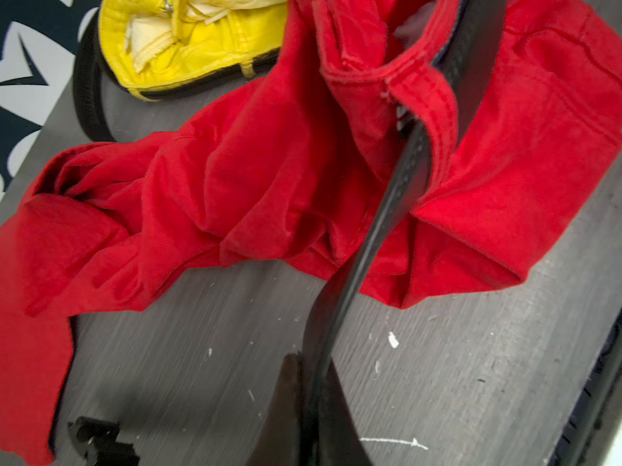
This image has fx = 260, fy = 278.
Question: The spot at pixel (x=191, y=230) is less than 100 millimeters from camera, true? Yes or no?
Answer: no

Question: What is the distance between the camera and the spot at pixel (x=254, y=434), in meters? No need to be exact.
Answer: ~0.24 meters

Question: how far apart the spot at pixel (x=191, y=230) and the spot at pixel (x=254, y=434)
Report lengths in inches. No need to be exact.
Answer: ~7 inches

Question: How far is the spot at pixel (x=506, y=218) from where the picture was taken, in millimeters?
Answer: ~170 millimeters

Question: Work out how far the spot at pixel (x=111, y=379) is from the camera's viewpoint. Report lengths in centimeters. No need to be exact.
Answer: ~29 centimeters

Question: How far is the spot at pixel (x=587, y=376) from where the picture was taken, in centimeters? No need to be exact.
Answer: ~19 centimeters

